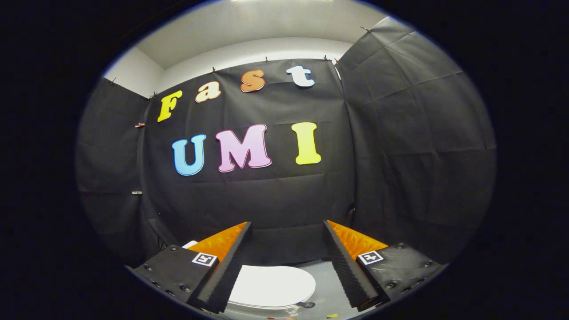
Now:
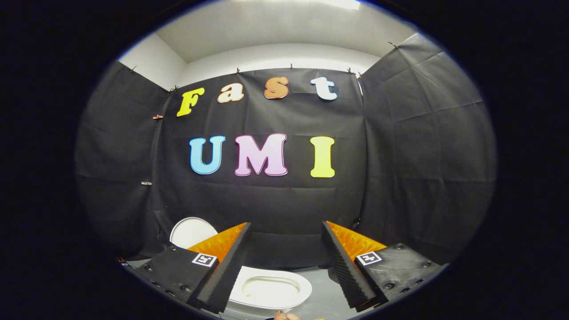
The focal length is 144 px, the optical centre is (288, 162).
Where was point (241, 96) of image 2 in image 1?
[218, 93]
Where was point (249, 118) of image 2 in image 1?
[228, 113]
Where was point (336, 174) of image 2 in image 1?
[323, 158]
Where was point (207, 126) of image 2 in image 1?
[188, 127]
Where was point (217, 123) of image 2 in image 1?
[197, 122]
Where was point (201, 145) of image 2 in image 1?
[183, 146]
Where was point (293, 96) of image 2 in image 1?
[269, 86]
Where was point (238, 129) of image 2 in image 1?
[218, 126]
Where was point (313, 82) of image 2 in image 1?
[288, 71]
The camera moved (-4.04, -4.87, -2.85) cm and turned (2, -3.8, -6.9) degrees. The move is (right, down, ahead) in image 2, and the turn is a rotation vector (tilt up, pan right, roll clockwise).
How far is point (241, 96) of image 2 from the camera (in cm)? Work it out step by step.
In image 1: (218, 93)
Lens distortion: too large to triangulate
Depth ≈ 102.7 cm
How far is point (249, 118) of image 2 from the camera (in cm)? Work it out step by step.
In image 1: (228, 113)
Lens distortion: too large to triangulate
Depth ≈ 99.9 cm
